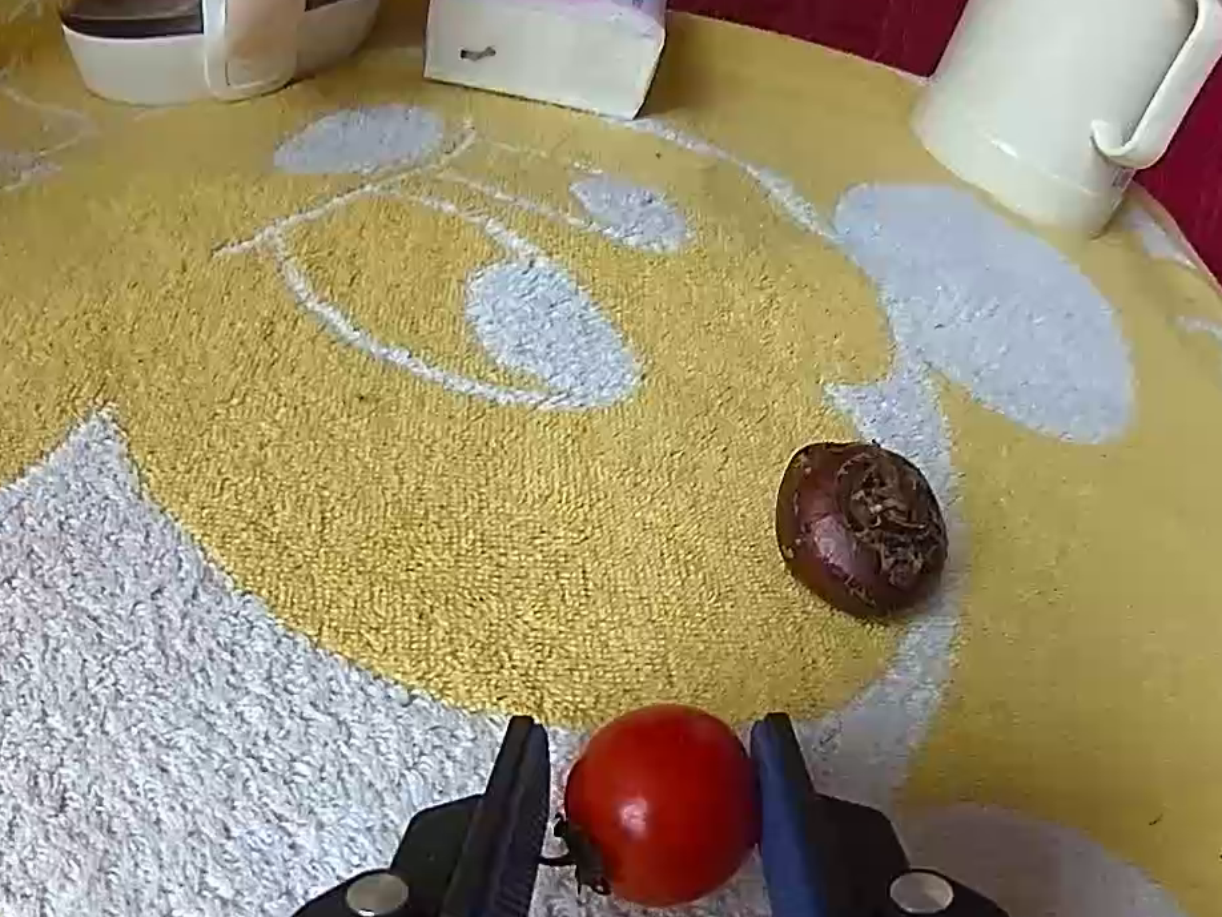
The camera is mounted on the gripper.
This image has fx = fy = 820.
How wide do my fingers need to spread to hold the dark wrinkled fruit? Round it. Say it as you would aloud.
Four centimetres
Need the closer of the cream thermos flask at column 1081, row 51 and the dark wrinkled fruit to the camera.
The dark wrinkled fruit
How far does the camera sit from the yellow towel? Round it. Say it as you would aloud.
Fifteen centimetres
